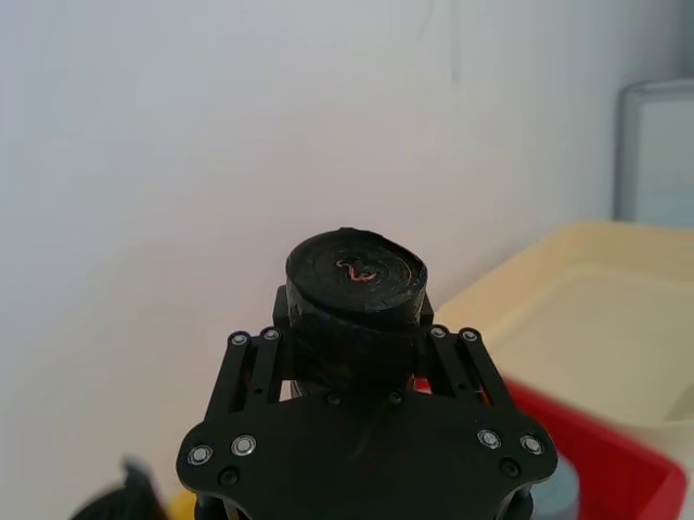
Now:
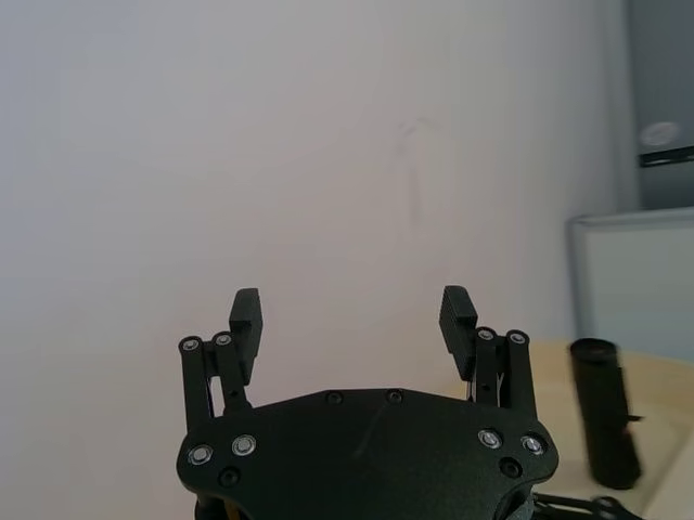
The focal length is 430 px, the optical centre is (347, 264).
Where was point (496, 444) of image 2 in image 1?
on the gripper
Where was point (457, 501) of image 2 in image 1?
on the gripper
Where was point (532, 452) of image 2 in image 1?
on the gripper
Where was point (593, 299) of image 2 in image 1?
[638, 179]
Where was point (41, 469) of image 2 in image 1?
[63, 349]
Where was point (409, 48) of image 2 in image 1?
out of view
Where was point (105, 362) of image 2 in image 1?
[115, 236]
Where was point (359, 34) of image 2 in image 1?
out of view
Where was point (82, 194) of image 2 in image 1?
[55, 23]
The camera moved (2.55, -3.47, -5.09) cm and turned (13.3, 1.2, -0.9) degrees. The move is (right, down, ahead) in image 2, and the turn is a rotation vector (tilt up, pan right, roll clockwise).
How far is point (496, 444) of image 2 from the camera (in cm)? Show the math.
Same point in image 1: it moves with the camera, so can't triangulate
Depth ≈ 10.0 cm
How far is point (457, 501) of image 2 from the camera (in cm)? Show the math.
Same point in image 1: it moves with the camera, so can't triangulate
Depth ≈ 8.8 cm
